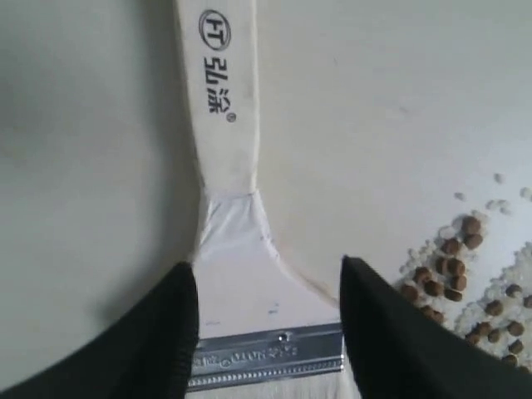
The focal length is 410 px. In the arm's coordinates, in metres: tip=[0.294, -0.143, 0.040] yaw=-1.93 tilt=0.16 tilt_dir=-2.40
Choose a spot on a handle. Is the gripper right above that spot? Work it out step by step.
Handle: pixel (219, 29)
Where the gripper would land: (254, 222)
Offset right in the picture ≈ -0.010 m
Offset up in the picture ≈ 0.068 m
Picture right, in the arm's axes = (cos(yaw), sin(yaw)) = (cos(-1.93), sin(-1.93)) = (-0.352, -0.936)
Picture up, in the arm's axes = (-sin(yaw), cos(yaw)) = (0.936, -0.352)
Move = offset right × picture right + offset up × picture up = -0.010 × (-0.352, -0.936) + 0.068 × (0.936, -0.352) = (0.067, -0.015) m
Target = tip + move = (0.294, -0.143) + (0.067, -0.015) = (0.361, -0.158) m
Length of the move = √(0.067² + (-0.015)²) = 0.069 m
Lined up (within 0.02 m)? 0.069 ≥ 0.02, so no
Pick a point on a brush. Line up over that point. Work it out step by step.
Brush: pixel (268, 330)
Where the gripper would land: (254, 222)
Offset right in the picture ≈ 0.005 m
Offset up in the picture ≈ -0.051 m
Picture right, in the arm's axes = (cos(yaw), sin(yaw)) = (cos(-1.93), sin(-1.93)) = (-0.352, -0.936)
Picture up, in the arm's axes = (-sin(yaw), cos(yaw)) = (0.936, -0.352)
Move = offset right × picture right + offset up × picture up = 0.005 × (-0.352, -0.936) + (-0.051) × (0.936, -0.352) = (-0.049, 0.013) m
Target = tip + move = (0.294, -0.143) + (-0.049, 0.013) = (0.245, -0.130) m
Length of the move = √((-0.049)² + 0.013²) = 0.051 m
Lined up before moving (within 0.02 m)? 0.051 ≥ 0.02, so no
